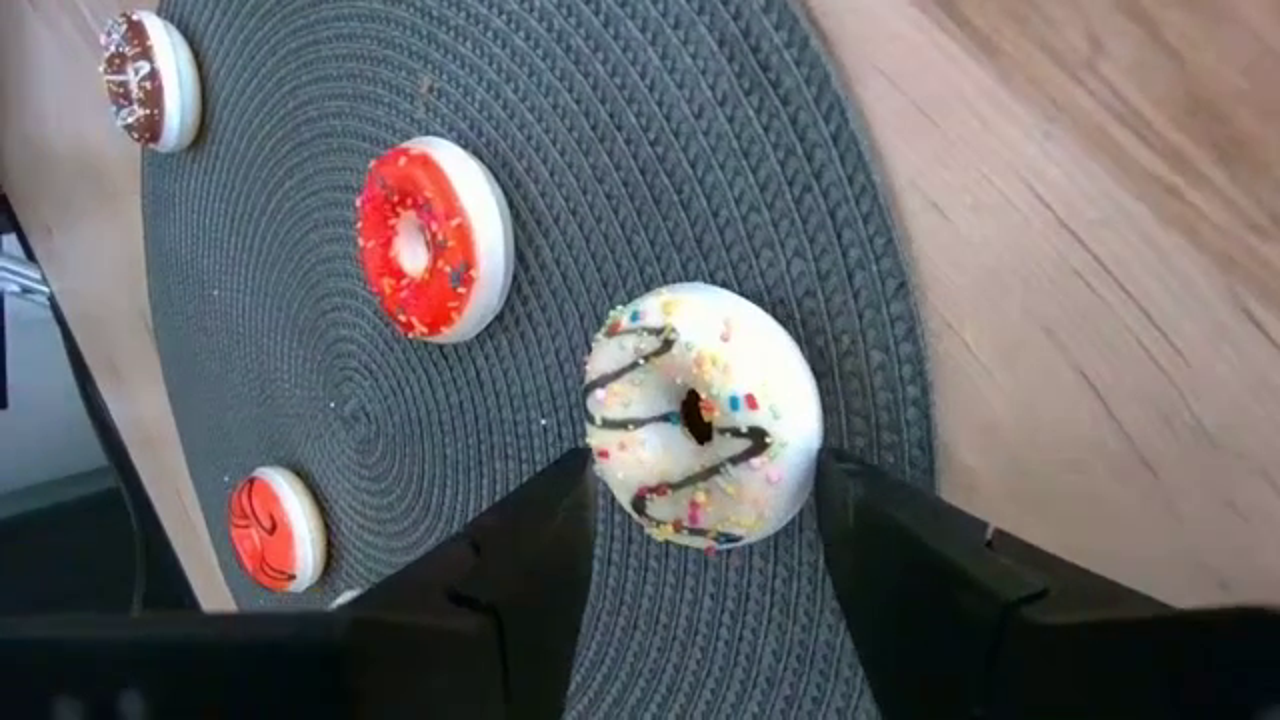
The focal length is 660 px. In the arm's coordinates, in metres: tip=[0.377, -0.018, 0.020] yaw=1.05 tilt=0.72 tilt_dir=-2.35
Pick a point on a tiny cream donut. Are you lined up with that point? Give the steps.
Tiny cream donut: at (705, 407)
Going straight down, the gripper lands at: (718, 475)
Error right in the picture ≈ -0.001 m
Error up in the picture ≈ 0.012 m
Picture right, in the arm's axes = (cos(yaw), sin(yaw)) = (cos(1.05), sin(1.05)) = (0.498, 0.867)
Picture up, in the arm's axes = (-sin(yaw), cos(yaw)) = (-0.867, 0.498)
Move = error right × picture right + error up × picture up = -0.001 × (0.498, 0.867) + 0.012 × (-0.867, 0.498) = (-0.011, 0.005) m
Target = tip + move = (0.377, -0.018) + (-0.011, 0.005) = (0.366, -0.013) m
Length of the move = √((-0.011)² + 0.005²) = 0.012 m
Lined up (within 0.02 m)? 0.012 < 0.02, so yes
